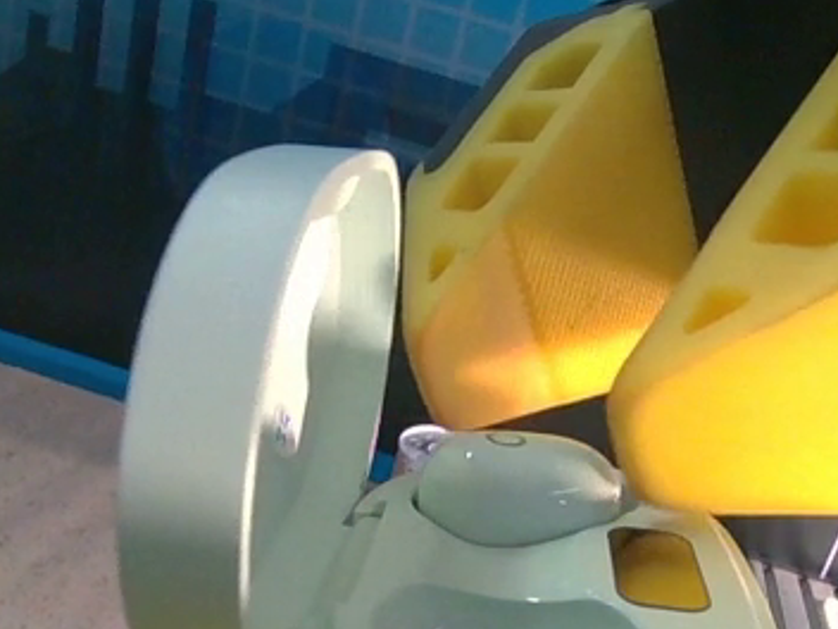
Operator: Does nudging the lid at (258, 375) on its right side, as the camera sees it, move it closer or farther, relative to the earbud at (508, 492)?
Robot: Farther
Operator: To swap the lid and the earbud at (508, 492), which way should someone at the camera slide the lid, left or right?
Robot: Right
